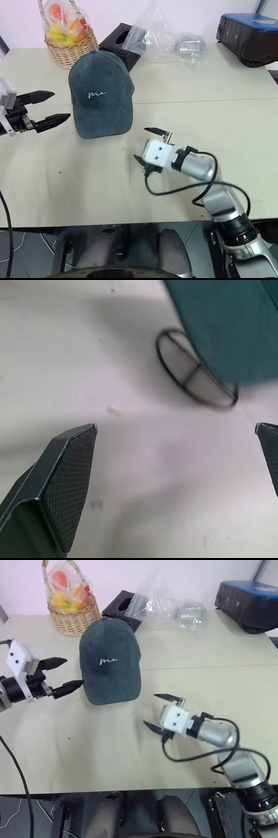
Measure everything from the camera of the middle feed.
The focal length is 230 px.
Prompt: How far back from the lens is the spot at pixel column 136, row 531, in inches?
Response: 5.0 in

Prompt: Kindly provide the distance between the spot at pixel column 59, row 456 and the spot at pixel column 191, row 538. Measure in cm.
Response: 11.5 cm

